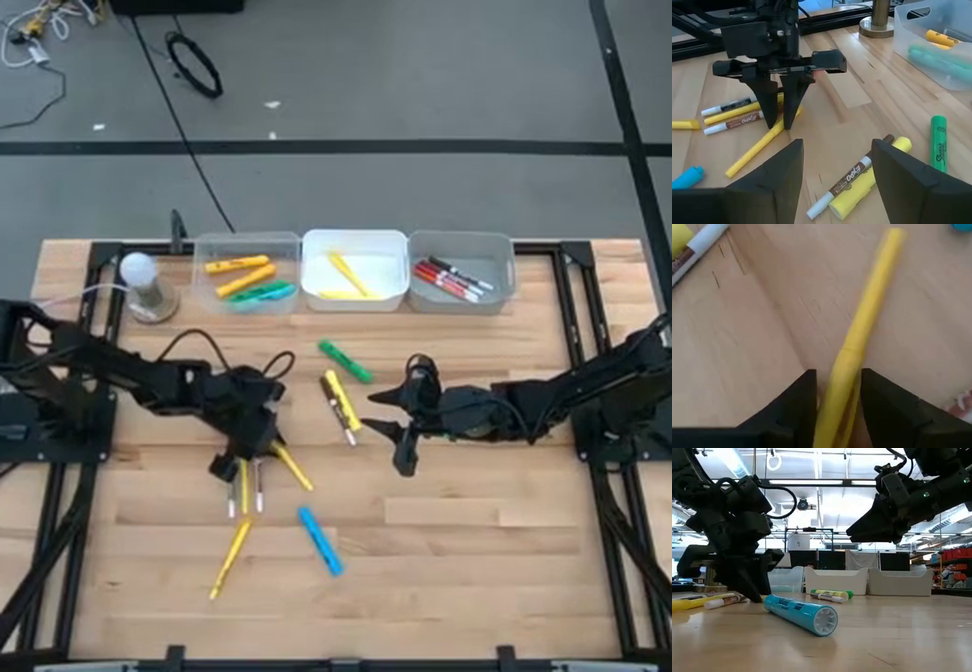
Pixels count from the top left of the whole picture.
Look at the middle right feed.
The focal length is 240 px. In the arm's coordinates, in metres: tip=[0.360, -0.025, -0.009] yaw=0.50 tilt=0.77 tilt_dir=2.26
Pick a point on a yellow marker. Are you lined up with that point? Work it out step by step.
Yellow marker: pixel (864, 326)
Spot straight below the gripper: (840, 381)
Offset right in the picture ≈ 0.013 m
Offset up in the picture ≈ 0.025 m
Picture right, in the arm's axes = (cos(yaw), sin(yaw)) = (cos(0.50), sin(0.50)) = (0.878, 0.479)
Picture up, in the arm's axes = (-sin(yaw), cos(yaw)) = (-0.479, 0.878)
Move = offset right · picture right + offset up · picture up = 0.013 · (0.878, 0.479) + 0.025 · (-0.479, 0.878) = (-0.001, 0.028) m
Target = tip + move = (0.360, -0.025) + (-0.001, 0.028) = (0.359, 0.003) m
Distance to move = √((-0.001)² + 0.028²) = 0.028 m
Lined up (within 0.02 m)? 0.028 ≥ 0.02, so no
